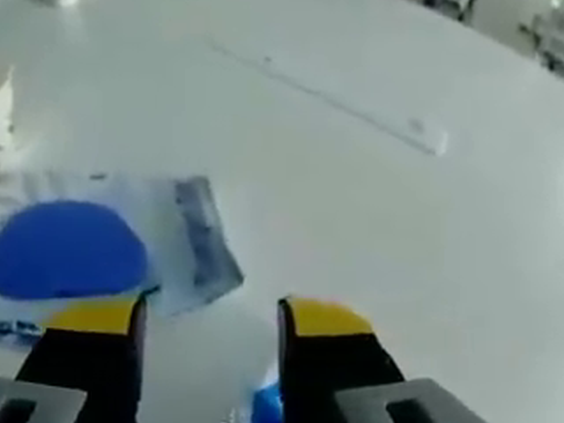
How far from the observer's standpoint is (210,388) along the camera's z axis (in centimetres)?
19.3

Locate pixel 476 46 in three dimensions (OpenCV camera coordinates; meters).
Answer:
(0.431, -0.313, 0.660)

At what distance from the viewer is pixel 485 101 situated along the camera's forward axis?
0.490 metres

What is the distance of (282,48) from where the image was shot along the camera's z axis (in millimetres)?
468

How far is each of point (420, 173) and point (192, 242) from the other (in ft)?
0.752

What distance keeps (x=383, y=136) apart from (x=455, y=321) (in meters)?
0.205

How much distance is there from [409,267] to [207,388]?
16.8 centimetres

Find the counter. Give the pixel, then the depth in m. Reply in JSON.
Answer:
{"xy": [416, 217], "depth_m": 0.310}

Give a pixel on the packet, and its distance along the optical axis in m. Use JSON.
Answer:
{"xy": [67, 249], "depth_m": 0.212}

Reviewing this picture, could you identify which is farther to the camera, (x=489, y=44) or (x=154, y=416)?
(x=489, y=44)

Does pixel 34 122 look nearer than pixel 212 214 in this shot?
No

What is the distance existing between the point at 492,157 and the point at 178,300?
1.238 feet

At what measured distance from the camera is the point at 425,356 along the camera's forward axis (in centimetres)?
22.9

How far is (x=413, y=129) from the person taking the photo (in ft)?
1.301

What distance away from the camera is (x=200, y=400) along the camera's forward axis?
187 mm

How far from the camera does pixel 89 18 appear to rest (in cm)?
44.9

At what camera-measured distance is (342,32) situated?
544mm

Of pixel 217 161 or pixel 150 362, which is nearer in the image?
pixel 150 362

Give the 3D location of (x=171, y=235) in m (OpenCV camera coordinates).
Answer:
(-0.071, 0.017, 0.239)
